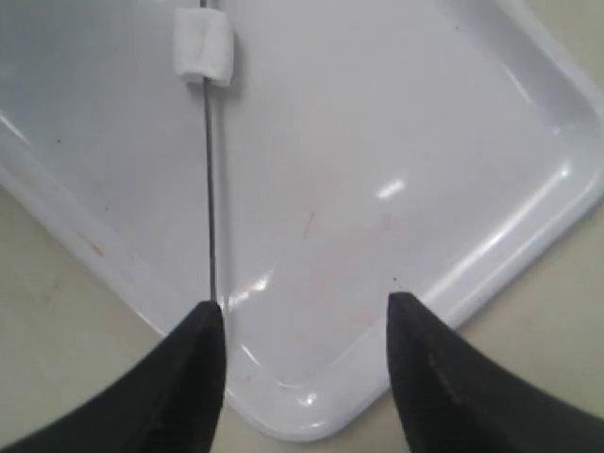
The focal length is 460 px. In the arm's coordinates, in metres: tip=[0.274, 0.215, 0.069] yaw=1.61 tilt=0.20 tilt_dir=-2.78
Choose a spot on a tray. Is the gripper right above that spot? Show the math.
Tray: at (410, 143)
Going straight down, the gripper lands at: (313, 257)
Offset right in the image ≈ 0.038 m
Offset up in the image ≈ 0.049 m
Image right, in the arm's axes = (cos(yaw), sin(yaw)) = (cos(1.61), sin(1.61)) = (-0.039, 0.999)
Image up, in the arm's axes = (-sin(yaw), cos(yaw)) = (-0.999, -0.039)
Move = offset right · image right + offset up · image up = 0.038 · (-0.039, 0.999) + 0.049 · (-0.999, -0.039) = (-0.050, 0.036) m
New position = tip + move = (0.274, 0.215) + (-0.050, 0.036) = (0.224, 0.251) m
Length of the move = √((-0.050)² + 0.036²) = 0.062 m
Lined up (within 0.02 m)? 0.062 ≥ 0.02, so no
